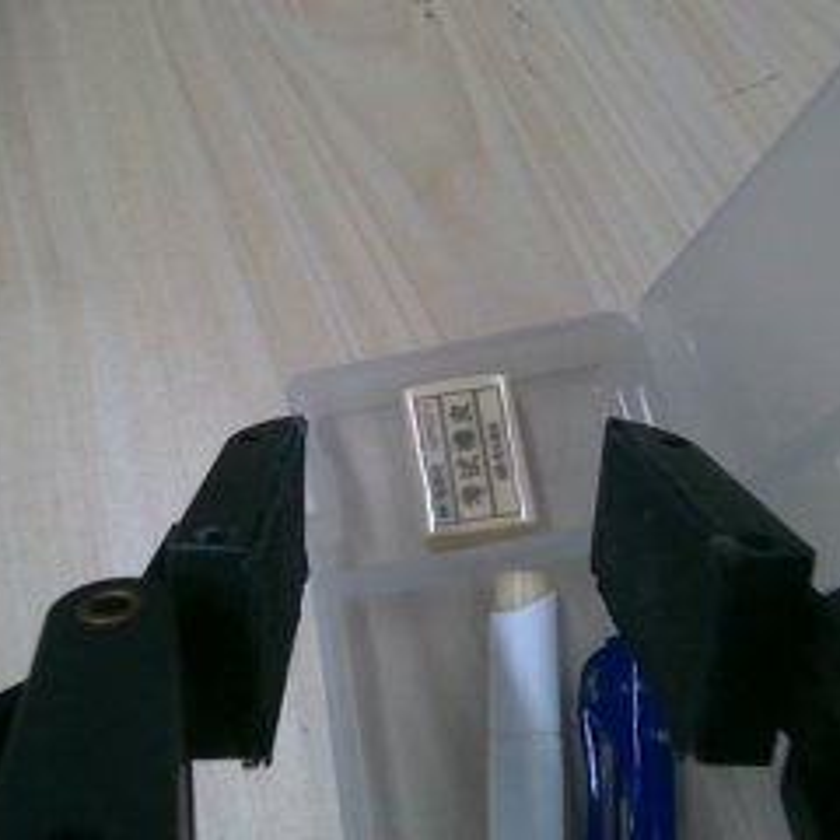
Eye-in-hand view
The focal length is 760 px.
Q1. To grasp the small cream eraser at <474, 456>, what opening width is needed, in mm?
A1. 19 millimeters.

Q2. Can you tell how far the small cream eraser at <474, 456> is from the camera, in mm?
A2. 151 millimeters.

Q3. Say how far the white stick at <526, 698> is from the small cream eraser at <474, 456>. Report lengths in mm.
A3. 46 millimeters.

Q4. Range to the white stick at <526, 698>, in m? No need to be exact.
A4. 0.13 meters.

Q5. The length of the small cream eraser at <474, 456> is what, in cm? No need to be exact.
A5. 3 centimeters.

